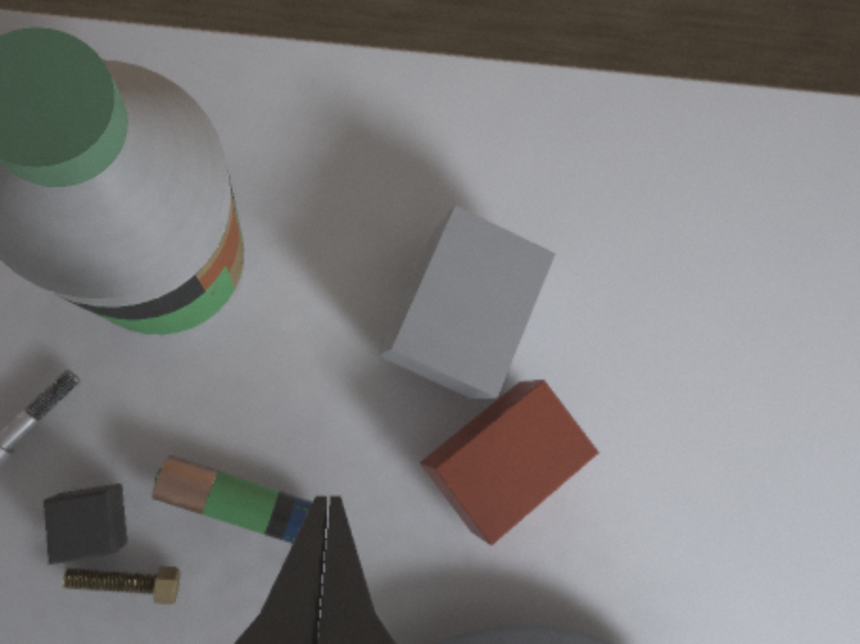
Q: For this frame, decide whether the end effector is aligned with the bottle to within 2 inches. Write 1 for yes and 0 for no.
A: 0
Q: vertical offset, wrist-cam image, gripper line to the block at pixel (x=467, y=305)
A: up: 0.4 inches
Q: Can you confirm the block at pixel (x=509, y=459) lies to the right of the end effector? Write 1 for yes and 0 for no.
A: 1
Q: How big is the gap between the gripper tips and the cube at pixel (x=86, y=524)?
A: 5.6 inches
